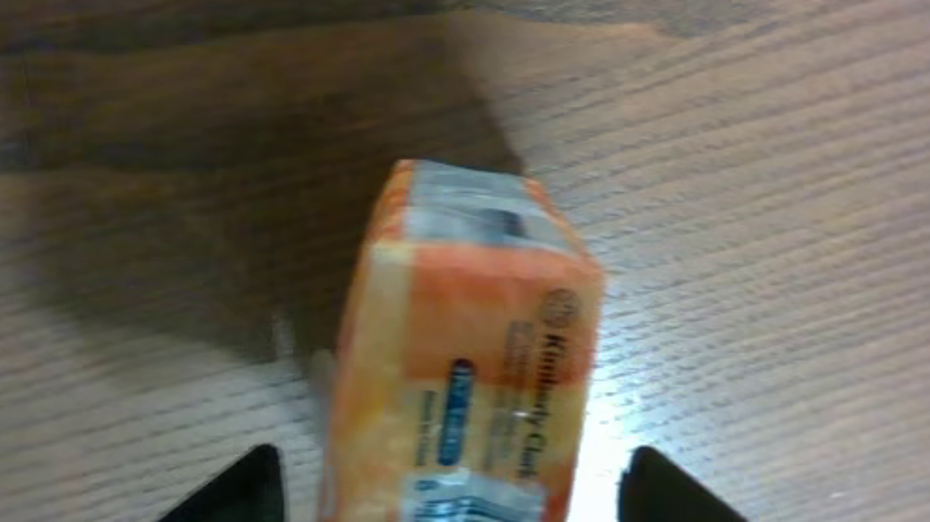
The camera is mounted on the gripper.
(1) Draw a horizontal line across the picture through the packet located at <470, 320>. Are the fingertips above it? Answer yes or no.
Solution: No
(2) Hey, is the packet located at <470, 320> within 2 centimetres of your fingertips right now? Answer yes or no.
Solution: No
